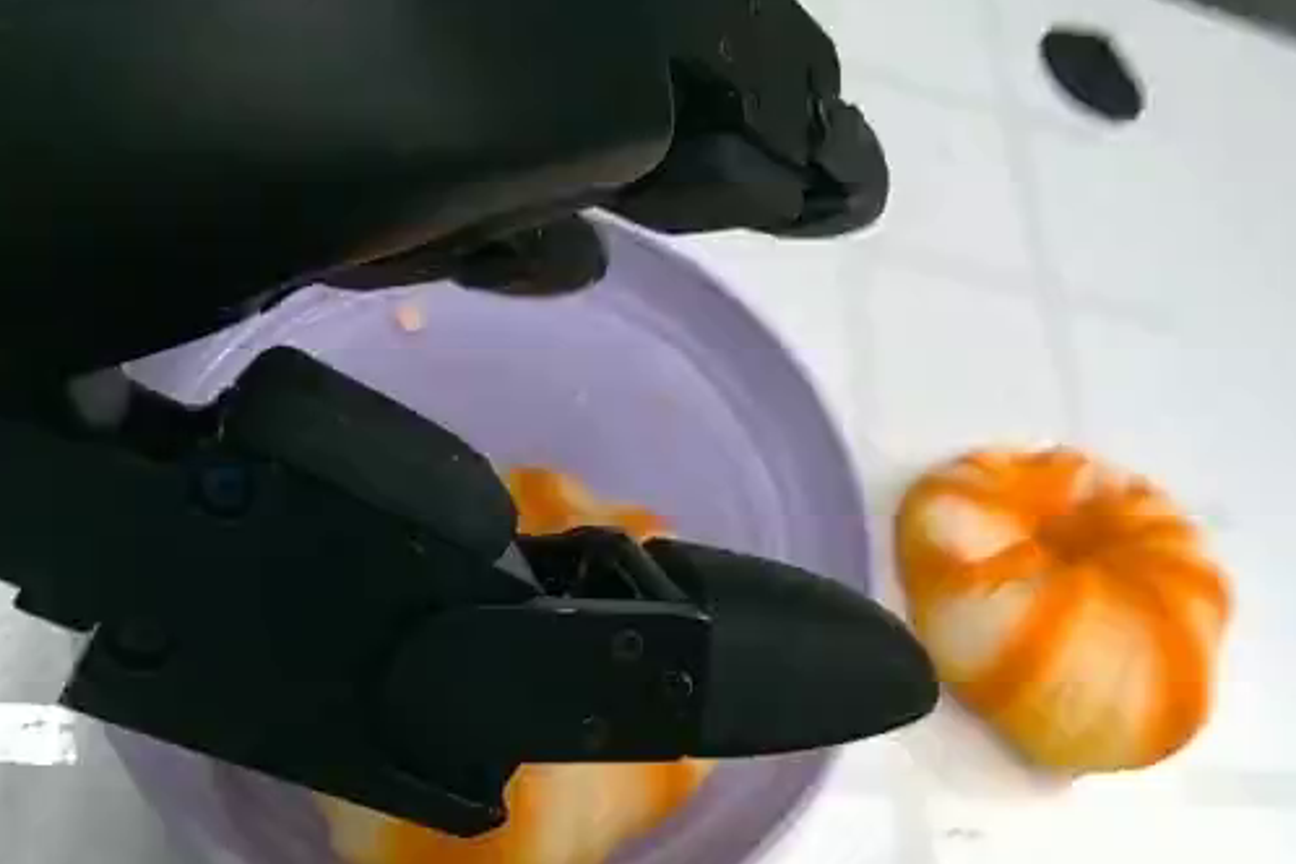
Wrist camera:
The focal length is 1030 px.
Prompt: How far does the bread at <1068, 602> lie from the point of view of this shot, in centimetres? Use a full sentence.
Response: From where the picture was taken, the bread at <1068, 602> is about 28.0 cm away.

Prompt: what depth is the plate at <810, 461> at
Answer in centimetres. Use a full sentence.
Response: In camera coordinates, the plate at <810, 461> has a depth of 29.6 cm.

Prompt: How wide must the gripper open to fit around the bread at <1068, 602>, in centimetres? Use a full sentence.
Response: Edge to edge, the bread at <1068, 602> spans 9.5 cm.

